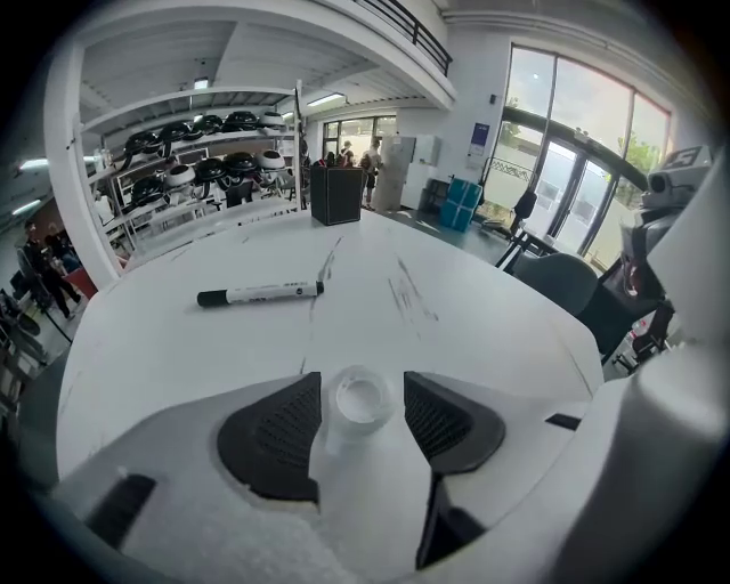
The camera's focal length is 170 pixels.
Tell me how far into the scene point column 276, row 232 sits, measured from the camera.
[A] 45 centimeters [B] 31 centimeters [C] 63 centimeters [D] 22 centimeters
B
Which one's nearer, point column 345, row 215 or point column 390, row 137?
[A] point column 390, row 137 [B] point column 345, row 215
B
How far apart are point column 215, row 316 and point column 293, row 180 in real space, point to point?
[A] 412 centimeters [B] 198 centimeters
B
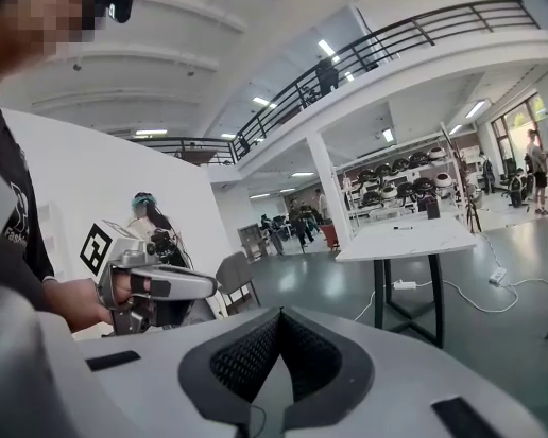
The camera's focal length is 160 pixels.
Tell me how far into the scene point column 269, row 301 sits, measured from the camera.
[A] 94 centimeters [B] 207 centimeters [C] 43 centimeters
B
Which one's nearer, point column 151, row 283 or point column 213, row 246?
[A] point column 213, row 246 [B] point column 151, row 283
B
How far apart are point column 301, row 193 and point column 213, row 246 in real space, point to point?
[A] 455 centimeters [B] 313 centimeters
A
